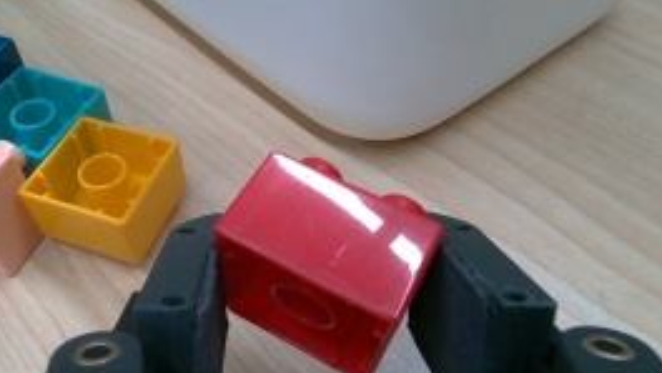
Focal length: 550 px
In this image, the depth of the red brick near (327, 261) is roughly 8.1 cm.
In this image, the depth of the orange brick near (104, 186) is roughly 13.7 cm.
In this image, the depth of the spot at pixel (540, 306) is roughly 7.1 cm.
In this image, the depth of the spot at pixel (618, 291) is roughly 15.6 cm.
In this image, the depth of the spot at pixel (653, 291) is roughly 15.7 cm.
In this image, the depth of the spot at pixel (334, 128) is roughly 17.5 cm.
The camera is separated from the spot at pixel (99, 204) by 13.9 cm.
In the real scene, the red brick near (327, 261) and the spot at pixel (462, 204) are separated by 10.0 cm, point to point.
